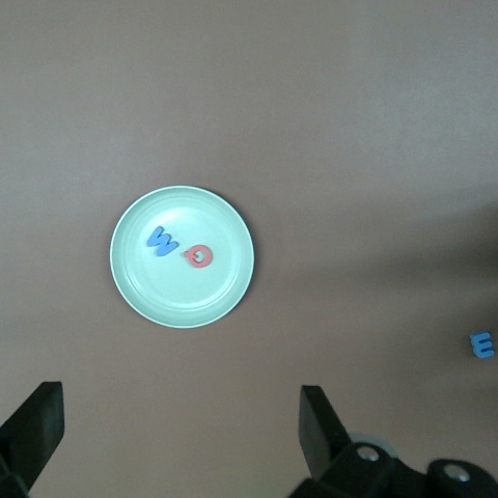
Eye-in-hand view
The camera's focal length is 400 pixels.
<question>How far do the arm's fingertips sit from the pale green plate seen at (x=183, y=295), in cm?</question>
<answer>42.1 cm away.</answer>
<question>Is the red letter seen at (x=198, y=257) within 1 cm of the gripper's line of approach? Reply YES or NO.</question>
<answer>NO</answer>
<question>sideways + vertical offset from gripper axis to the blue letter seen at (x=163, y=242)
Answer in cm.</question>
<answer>To line the gripper up with the blue letter seen at (x=163, y=242) in its own frame, it should move 5.3 cm to the left and 4.2 cm up.</answer>
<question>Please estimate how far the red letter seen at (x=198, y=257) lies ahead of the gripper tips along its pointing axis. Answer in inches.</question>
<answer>Still 16.3 in.</answer>
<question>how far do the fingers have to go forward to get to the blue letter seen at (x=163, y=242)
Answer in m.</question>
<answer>0.413 m or so.</answer>
